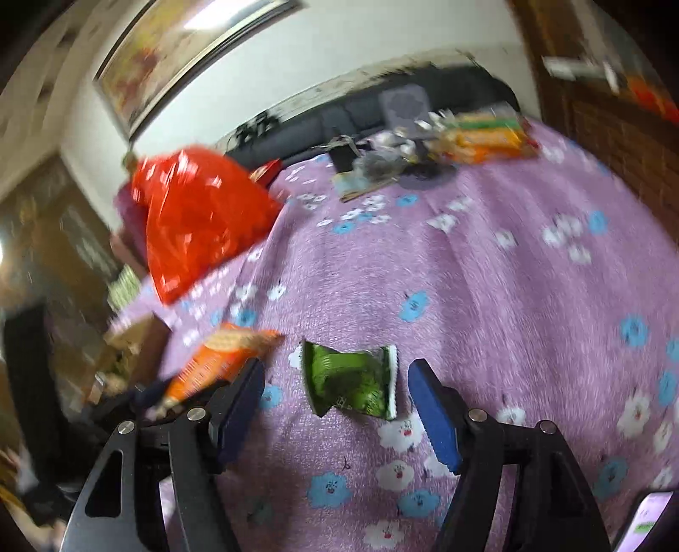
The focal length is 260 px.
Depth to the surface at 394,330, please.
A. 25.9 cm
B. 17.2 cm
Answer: B.
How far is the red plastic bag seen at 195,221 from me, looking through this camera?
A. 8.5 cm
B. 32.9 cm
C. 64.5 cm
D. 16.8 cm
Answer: B.
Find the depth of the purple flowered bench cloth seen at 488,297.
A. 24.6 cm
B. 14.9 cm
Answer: B.
